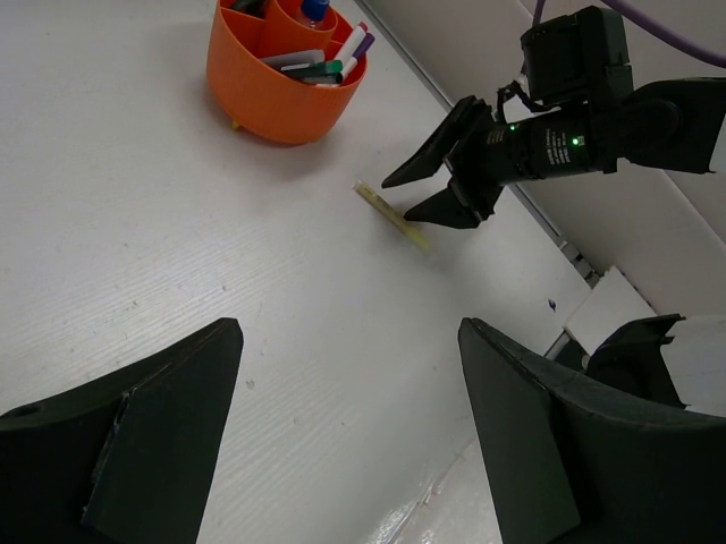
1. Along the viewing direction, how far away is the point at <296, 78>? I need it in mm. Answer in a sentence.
In camera coordinates, the point at <296, 78> has a depth of 396 mm.
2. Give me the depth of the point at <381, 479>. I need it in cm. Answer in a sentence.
The camera is separated from the point at <381, 479> by 35.5 cm.
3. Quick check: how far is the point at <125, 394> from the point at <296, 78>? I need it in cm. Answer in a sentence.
Measured in 3D, the distance from the point at <125, 394> to the point at <296, 78> is 37.2 cm.
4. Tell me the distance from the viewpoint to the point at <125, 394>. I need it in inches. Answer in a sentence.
The point at <125, 394> sits 3.3 in from the camera.
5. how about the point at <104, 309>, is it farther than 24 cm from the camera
Yes.
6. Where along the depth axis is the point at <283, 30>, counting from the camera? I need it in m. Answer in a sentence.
Looking through the camera, the point at <283, 30> is about 0.395 m away.
